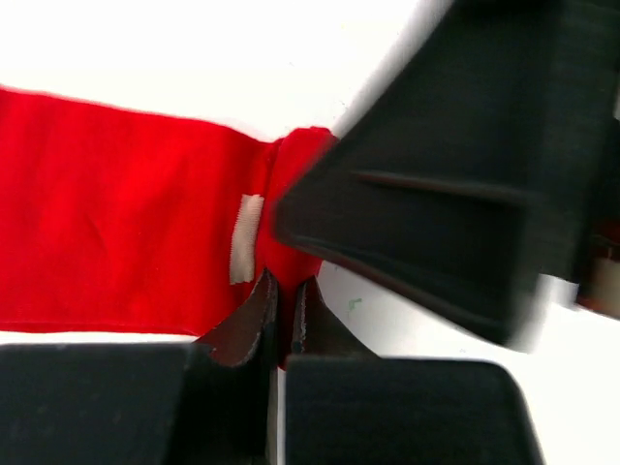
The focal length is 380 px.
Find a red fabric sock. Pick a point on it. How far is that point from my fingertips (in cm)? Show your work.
Where the fingertips would meet: pixel (293, 280), depth ≈ 14.9 cm
Red fabric sock: pixel (121, 201), depth ≈ 13.8 cm
Forward = object depth - fingertip depth = 13.8 - 14.9 = -1.1 cm
Right of the fingertips ≈ -6.3 cm
Down from the fingertips ≈ -3.0 cm
Straight-line distance = √(forward² + right² + down²) = √((-1.1)² + (-6.3)² + (-3.0)²) = 7.1 cm
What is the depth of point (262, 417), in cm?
6.4
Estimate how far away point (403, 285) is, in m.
0.082
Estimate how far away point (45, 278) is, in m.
0.131
